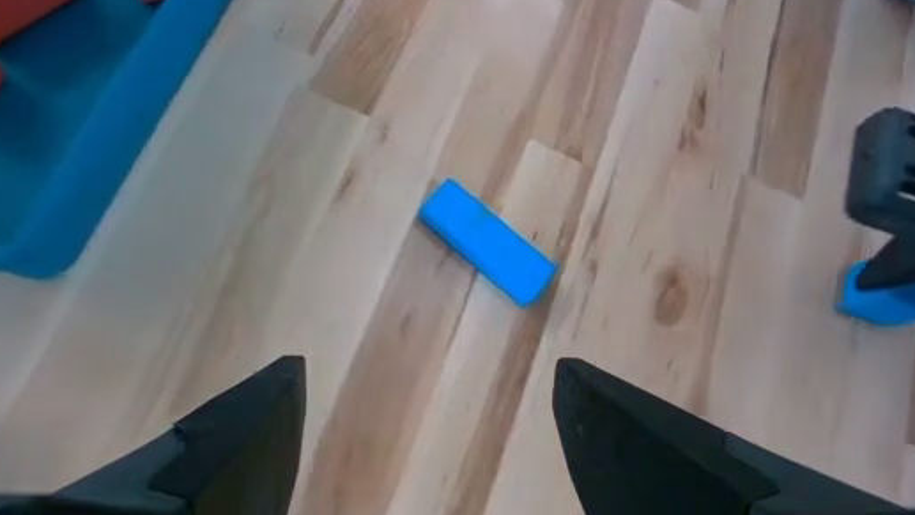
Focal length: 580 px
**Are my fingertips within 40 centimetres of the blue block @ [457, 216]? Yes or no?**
Yes.

